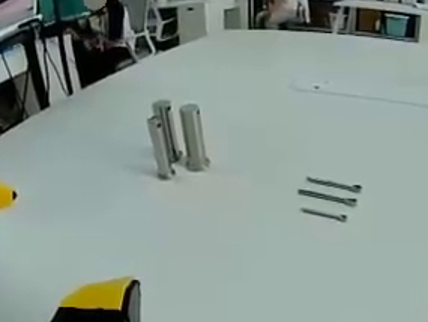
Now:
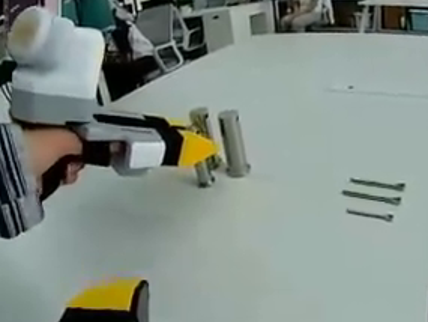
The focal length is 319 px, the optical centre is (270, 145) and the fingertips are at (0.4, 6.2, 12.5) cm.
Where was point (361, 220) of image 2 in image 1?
[315, 220]
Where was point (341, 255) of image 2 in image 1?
[294, 253]
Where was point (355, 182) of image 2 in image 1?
[311, 181]
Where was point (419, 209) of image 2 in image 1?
[375, 212]
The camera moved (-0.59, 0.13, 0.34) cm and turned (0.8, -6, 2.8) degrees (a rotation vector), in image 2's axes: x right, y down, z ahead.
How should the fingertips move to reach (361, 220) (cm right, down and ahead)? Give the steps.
Same point in image 1: (315, 220)
Lens distortion: small
Corrected for the turn = (315, 220) rotated by (-0.8, 6, -2.8) degrees = (354, 223)
Parallax in x = 354 − 361 = -7 px, too small to triangulate
Depth ≈ 23.9 cm
Right of the camera ≈ 7.1 cm
Down from the camera ≈ 5.9 cm
From the fingertips = (right, down, depth) − fingertips = (7.1, 5.9, 23.9) − (0.4, 6.2, 12.5) = (6.7, -0.3, 11.4) cm
If I closed now, would that point be between the fingertips? no
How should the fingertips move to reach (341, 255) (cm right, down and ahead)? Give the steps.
Same point in image 1: (294, 253)
Lens distortion: small
Corrected for the turn = (294, 253) rotated by (-0.8, 6, -2.8) degrees = (334, 257)
Parallax in x = 334 − 341 = -7 px, too small to triangulate
Depth ≈ 21.1 cm
Right of the camera ≈ 5.0 cm
Down from the camera ≈ 7.7 cm
From the fingertips = (right, down, depth) − fingertips = (5.0, 7.7, 21.1) − (0.4, 6.2, 12.5) = (4.6, 1.5, 8.6) cm
If I closed now, would that point be between the fingertips? no
